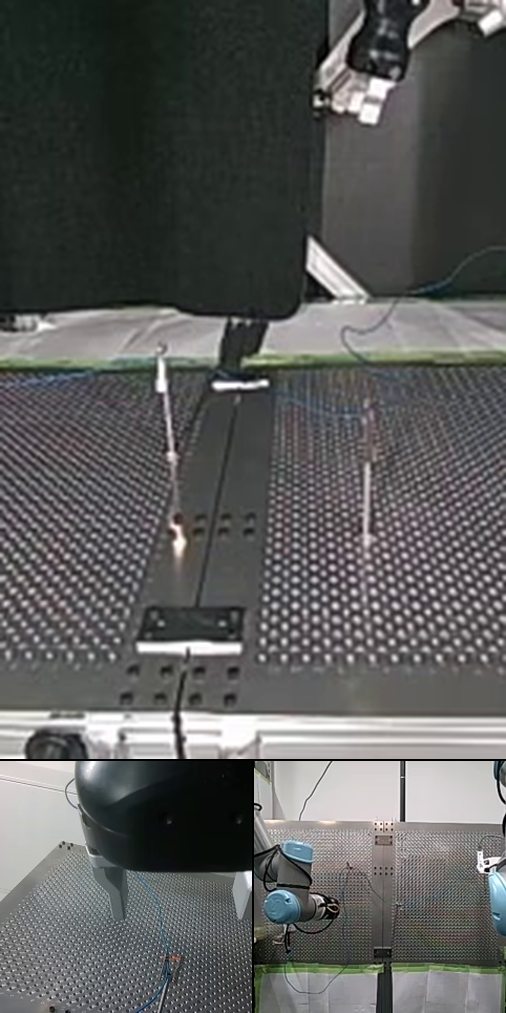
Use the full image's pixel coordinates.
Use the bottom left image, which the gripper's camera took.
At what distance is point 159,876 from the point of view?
3.464 feet

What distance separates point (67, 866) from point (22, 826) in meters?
0.82

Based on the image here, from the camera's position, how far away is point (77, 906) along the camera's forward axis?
879 millimetres

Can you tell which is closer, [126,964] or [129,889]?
[126,964]

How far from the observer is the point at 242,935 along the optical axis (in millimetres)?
840

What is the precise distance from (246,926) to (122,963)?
389 millimetres

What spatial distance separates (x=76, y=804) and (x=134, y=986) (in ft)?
3.74

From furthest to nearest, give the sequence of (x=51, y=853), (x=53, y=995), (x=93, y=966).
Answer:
(x=51, y=853) > (x=93, y=966) > (x=53, y=995)

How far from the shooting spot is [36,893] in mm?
907

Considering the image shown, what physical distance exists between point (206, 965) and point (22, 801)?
1312mm

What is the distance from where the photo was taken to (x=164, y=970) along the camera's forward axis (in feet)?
2.33

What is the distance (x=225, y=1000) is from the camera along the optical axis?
654 millimetres

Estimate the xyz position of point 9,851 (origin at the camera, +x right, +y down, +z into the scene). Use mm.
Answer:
(-638, -194, 1855)

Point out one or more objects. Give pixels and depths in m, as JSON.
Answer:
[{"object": "small clip", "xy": [171, 959], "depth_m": 0.737}]

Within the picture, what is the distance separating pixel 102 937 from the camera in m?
0.78

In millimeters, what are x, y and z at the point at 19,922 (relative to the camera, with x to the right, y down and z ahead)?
(-256, 86, 802)

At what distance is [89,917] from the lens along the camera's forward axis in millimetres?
842

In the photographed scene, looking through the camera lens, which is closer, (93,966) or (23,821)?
(93,966)
